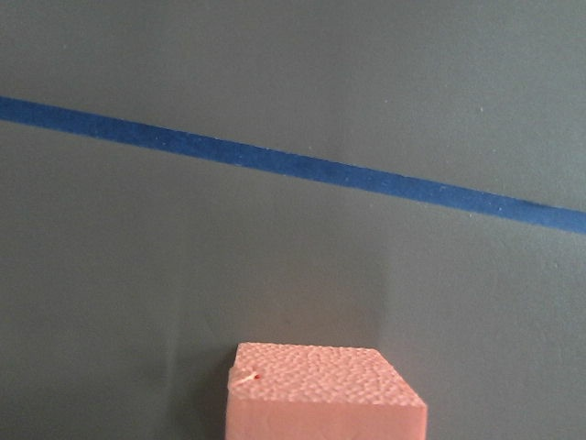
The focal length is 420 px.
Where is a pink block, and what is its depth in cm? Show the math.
Pixel: (291, 391)
Opposite edges: (229, 391), (413, 391)
Size in the image = 413 - 229 = 184 px
Actual size ~ 6.0 cm
Distance from the camera = focal length * actual size / size in the image = 420 * 6.0 / 184 = 13.7 cm
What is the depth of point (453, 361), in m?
0.186
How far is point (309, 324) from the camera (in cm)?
18.3
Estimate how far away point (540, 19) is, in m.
0.191
